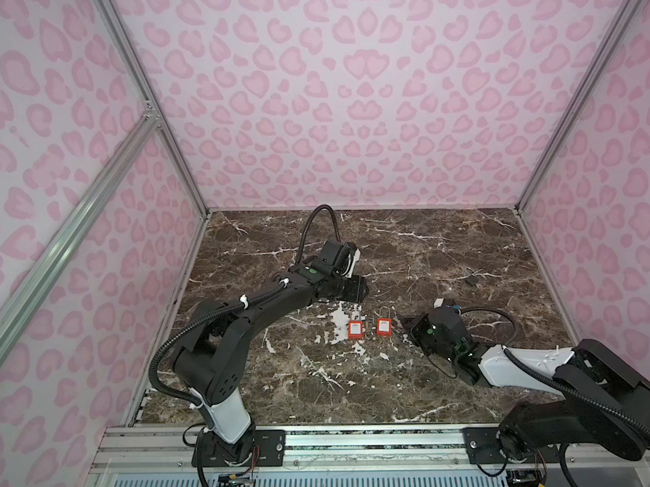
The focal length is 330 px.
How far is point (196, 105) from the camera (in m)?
0.961
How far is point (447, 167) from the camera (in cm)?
114.3
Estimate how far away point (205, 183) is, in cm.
117.7
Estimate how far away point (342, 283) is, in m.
0.780
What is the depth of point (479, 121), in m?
1.010
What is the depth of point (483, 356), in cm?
64.6
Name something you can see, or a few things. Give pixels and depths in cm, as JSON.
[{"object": "aluminium base rail", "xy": [382, 450], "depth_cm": 75.9}]
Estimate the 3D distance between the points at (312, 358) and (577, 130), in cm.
99.8
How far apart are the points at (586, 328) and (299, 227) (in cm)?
93.6
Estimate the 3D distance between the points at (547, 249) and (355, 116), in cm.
78.8
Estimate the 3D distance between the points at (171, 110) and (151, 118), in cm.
7.5
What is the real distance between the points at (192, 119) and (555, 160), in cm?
113.3
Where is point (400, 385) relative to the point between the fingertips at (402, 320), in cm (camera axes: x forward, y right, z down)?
-6.6, -1.7, 14.7
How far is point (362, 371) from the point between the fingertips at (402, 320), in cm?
17.0
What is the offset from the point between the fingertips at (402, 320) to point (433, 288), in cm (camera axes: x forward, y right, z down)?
11.1, 11.4, -6.8
